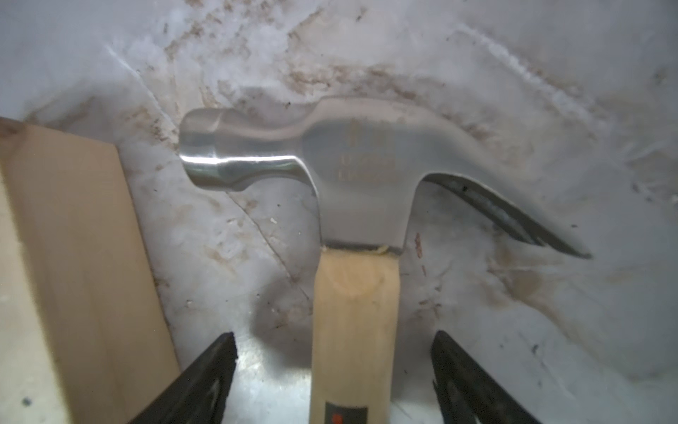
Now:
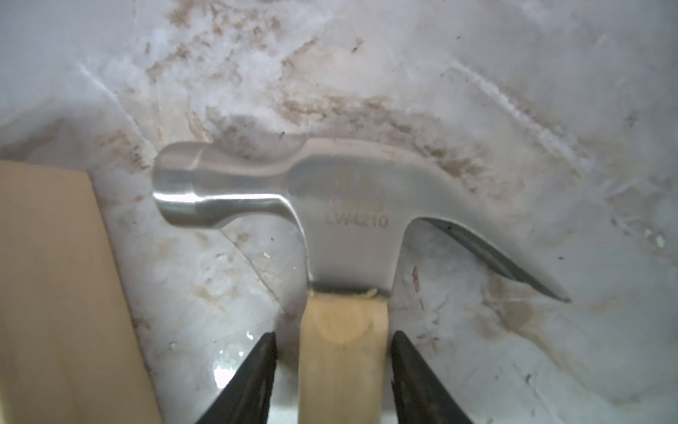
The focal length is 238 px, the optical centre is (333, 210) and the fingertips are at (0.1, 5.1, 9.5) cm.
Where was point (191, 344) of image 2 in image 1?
[206, 302]
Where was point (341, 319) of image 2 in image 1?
[353, 273]
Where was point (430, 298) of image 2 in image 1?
[433, 265]
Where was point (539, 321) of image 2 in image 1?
[549, 290]
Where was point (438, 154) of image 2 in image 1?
[445, 117]
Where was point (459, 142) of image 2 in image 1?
[465, 107]
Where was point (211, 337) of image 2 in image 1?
[223, 296]
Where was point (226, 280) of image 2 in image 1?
[236, 244]
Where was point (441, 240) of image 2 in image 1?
[445, 207]
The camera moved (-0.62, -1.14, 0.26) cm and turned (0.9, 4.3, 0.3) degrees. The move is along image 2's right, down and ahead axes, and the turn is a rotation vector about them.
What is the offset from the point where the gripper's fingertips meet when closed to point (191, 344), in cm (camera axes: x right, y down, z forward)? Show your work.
In image 1: (206, 302)
Lens distortion: small, but non-square pixels can throw off triangulation
Depth by eye ≈ 9.9 cm
Right of the camera ≈ -5.9 cm
Down from the camera ≈ 5.2 cm
Offset = (right, down, depth) − fingertips = (-5.9, 5.2, 9.9) − (0.1, 5.1, 9.5) = (-6.0, 0.1, 0.4) cm
Between the fingers? no
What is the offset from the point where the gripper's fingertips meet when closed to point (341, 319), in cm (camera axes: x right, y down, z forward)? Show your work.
In image 1: (353, 273)
Lens distortion: small, but non-square pixels can throw off triangulation
Depth by eye ≈ 7.2 cm
Right of the camera ≈ 0.2 cm
Down from the camera ≈ 3.1 cm
Offset = (right, down, depth) − fingertips = (0.2, 3.1, 7.2) − (0.1, 5.1, 9.5) = (0.1, -2.0, -2.3) cm
Between the fingers? no
